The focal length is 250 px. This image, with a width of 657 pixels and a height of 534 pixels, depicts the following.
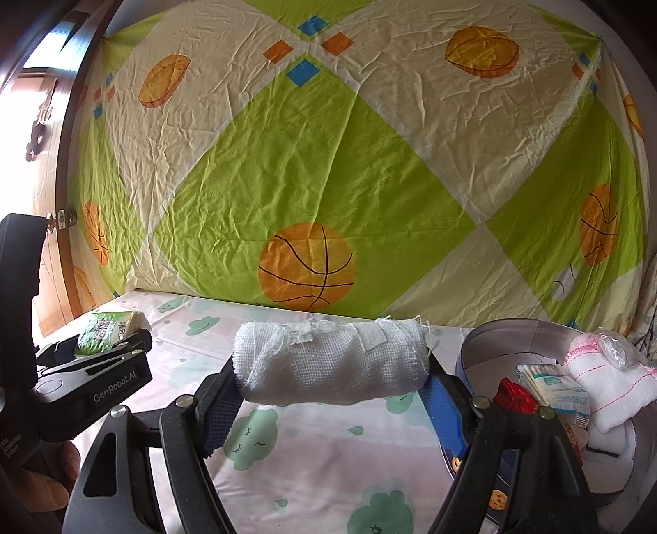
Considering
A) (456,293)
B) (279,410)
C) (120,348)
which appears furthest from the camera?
(456,293)

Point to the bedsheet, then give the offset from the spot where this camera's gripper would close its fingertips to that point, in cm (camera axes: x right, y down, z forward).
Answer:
(320, 460), offset (-1.0, 10.4, 3.4)

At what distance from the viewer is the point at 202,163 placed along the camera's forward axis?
328 mm

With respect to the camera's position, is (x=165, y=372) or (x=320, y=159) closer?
(x=165, y=372)

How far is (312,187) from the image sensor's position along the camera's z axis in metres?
0.32

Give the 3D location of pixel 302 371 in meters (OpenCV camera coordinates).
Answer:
(-0.011, 0.032, 0.088)

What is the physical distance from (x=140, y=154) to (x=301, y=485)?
1.838 ft

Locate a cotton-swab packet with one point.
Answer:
(550, 382)

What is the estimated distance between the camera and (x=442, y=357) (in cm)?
30.1

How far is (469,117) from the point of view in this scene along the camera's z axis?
0.826ft

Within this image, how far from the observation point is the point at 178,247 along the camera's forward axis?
1.267 feet

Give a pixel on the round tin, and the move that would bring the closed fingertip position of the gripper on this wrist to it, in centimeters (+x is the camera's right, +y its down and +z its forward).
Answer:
(509, 337), offset (23.3, 3.5, 13.6)

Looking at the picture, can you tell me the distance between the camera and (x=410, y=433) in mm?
189

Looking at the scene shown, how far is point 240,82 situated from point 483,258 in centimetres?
46.3

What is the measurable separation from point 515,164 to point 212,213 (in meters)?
0.47

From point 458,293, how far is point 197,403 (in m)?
0.39

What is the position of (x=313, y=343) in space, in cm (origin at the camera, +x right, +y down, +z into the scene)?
(-0.7, 2.2, 9.2)

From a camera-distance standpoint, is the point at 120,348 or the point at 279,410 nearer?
the point at 120,348

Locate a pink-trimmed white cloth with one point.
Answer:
(608, 382)

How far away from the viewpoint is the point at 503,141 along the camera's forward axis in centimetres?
25.4

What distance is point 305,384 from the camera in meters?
0.09

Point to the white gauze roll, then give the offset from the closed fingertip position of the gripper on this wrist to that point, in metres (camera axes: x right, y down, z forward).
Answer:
[333, 364], offset (-0.001, -0.007, -0.040)
